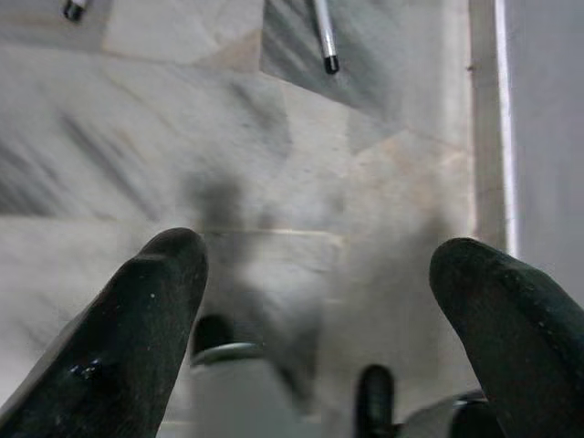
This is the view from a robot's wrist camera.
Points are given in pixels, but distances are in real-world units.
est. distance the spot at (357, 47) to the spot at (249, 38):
9.1 inches
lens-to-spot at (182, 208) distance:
25.5 inches
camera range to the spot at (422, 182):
30.5 inches
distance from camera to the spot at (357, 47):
31.4 inches
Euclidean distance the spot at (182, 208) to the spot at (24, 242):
9.9 inches
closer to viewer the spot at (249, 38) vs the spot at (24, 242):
the spot at (24, 242)
